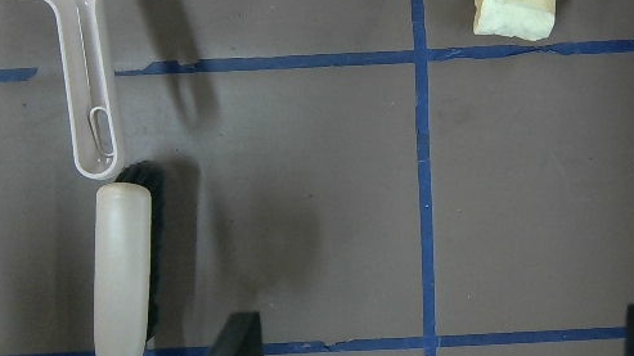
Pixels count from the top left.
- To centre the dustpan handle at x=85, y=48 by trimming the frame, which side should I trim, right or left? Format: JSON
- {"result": "right"}
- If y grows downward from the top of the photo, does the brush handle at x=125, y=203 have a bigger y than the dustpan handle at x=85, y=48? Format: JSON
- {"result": "yes"}
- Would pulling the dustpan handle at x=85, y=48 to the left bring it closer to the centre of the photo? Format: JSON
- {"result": "no"}
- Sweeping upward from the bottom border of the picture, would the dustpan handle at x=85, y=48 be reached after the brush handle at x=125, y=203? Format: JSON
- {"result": "yes"}
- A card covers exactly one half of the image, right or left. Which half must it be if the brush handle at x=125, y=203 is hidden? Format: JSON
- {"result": "left"}
